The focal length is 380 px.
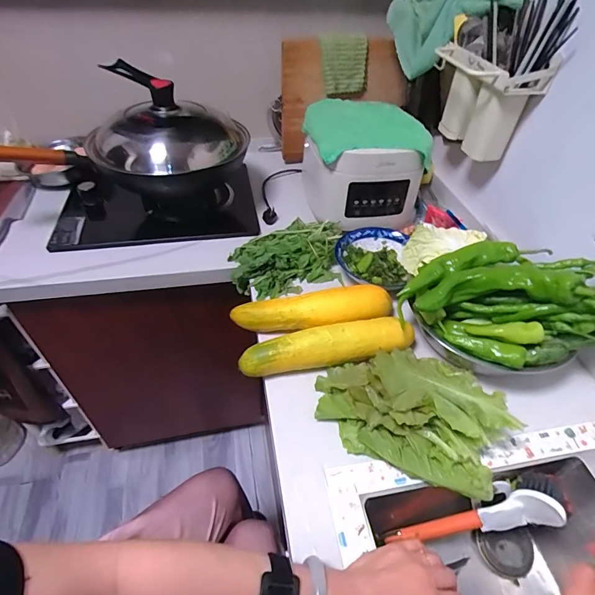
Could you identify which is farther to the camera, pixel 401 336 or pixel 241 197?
pixel 241 197

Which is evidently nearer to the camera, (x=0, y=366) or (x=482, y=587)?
(x=482, y=587)

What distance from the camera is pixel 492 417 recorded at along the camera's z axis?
18.32 inches

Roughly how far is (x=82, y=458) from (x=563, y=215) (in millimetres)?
1427

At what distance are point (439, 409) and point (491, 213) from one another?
0.529 meters

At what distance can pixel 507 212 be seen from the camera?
2.597 feet

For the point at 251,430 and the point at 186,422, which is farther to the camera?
the point at 251,430

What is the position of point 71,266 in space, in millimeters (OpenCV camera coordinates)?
(-431, -59, 723)

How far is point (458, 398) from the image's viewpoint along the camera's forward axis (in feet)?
1.592

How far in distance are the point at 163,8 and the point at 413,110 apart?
2.085ft

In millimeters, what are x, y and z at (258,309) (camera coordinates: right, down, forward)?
(-62, 19, 607)

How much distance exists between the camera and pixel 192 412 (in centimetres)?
110.6

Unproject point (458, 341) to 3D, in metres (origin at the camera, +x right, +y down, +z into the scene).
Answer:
(0.231, 0.064, 0.548)

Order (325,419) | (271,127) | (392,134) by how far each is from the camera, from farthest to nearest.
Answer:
(271,127), (392,134), (325,419)

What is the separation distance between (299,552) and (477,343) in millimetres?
351

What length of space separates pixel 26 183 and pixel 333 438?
0.873 metres

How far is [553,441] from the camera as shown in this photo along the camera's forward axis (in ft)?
1.717

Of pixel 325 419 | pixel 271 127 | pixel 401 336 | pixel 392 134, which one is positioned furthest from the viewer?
pixel 271 127

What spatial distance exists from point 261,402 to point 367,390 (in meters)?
0.686

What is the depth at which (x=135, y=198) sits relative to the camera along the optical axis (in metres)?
0.844

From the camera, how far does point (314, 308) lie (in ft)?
1.967

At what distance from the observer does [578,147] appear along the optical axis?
2.186 ft

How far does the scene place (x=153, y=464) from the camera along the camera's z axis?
4.016 feet
